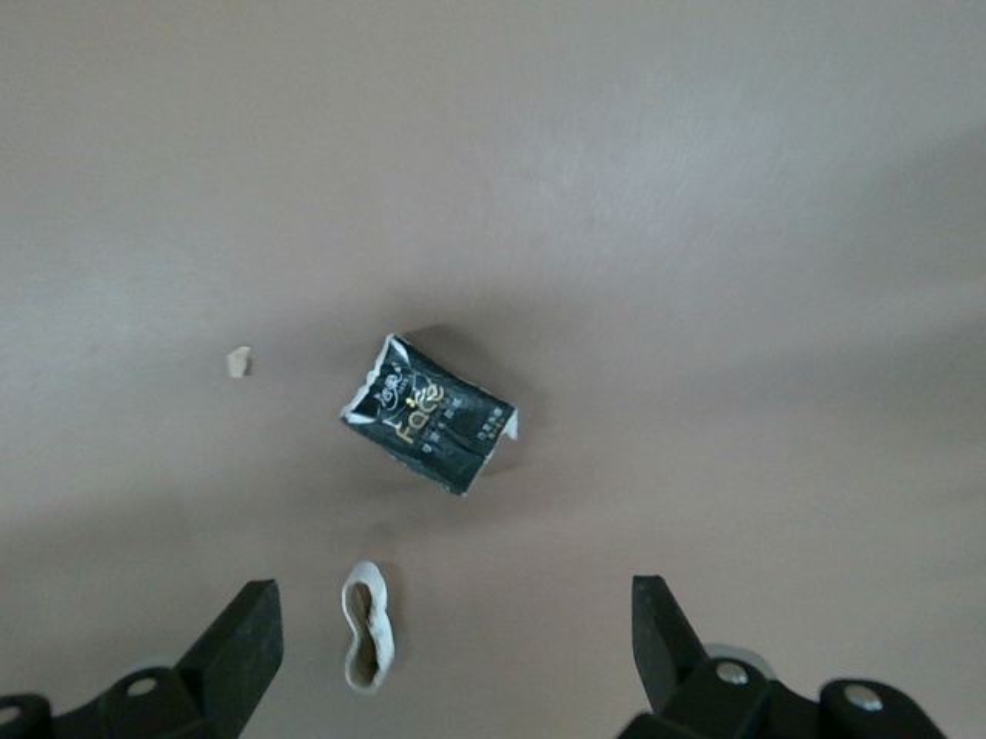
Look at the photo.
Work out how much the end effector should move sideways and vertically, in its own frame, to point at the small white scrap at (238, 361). left: 12.8cm; up: 4.7cm
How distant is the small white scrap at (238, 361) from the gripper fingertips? 21.4cm
